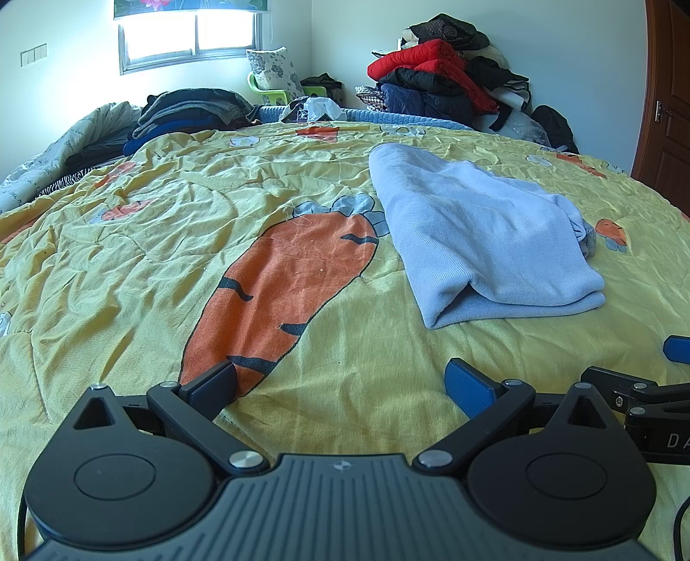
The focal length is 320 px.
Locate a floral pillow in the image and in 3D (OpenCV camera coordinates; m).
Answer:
(276, 71), at (-0.434, -1.447, 1.796)

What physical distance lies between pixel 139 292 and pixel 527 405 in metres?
0.22

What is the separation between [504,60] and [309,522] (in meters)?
2.27

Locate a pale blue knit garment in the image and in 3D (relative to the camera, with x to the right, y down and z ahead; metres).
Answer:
(483,233), at (0.101, -0.037, 0.211)

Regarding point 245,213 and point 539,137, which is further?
point 539,137

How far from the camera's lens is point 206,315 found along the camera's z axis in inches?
6.82

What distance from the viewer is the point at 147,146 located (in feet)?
1.62

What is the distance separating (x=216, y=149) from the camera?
506 millimetres

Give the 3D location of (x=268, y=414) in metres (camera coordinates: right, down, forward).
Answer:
(-0.032, 0.056, 0.132)

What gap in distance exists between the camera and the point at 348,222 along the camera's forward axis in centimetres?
26.8

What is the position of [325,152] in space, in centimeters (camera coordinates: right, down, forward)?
(-2.4, -20.2, 45.6)

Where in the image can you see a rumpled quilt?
[52,151]

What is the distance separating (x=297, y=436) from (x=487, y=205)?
222mm

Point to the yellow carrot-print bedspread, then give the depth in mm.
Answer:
[173,225], 271 mm

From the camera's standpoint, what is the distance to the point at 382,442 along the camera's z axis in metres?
0.12

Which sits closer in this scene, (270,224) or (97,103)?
(270,224)

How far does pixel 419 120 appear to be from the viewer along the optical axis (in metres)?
0.74

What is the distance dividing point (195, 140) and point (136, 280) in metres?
0.51

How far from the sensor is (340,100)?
232.0 centimetres

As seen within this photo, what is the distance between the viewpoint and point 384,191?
257 millimetres

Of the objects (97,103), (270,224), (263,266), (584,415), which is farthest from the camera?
(97,103)
